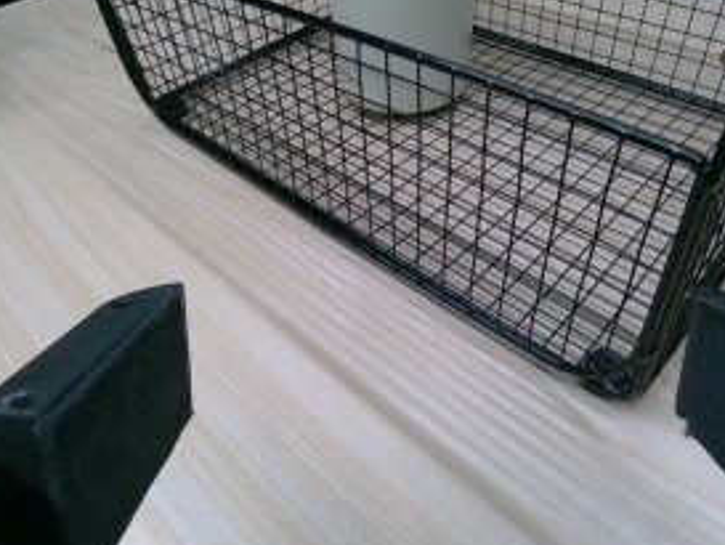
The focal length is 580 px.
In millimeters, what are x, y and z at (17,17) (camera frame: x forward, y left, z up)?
(507, 302, 224)

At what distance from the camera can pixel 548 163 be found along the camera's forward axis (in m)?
0.296

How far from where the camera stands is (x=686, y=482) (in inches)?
7.12

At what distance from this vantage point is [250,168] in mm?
303

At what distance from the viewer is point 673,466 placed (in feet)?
0.606

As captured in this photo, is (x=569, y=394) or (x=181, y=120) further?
(x=181, y=120)

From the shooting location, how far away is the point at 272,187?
294 millimetres

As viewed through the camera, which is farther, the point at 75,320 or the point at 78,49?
the point at 78,49

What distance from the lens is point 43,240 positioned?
0.292 meters

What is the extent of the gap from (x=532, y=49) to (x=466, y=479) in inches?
11.75

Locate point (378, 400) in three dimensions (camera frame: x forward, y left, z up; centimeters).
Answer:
(21.2, -0.6, -4.7)

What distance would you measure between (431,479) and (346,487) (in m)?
0.028

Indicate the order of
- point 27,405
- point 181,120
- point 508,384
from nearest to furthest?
point 27,405 → point 508,384 → point 181,120

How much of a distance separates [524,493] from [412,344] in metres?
0.069

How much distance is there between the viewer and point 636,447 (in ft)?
0.625

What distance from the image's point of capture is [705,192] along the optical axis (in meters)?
0.131

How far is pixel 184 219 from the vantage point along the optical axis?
0.293 metres

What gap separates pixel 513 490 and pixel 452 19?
0.231 m

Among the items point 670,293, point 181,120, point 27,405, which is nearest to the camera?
point 27,405

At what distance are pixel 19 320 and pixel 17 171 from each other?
12.4 cm

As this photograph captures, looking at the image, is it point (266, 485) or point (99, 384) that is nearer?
point (99, 384)

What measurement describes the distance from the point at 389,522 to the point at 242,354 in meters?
0.088

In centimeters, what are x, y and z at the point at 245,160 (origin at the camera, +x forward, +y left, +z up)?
(30.6, 6.1, 5.9)
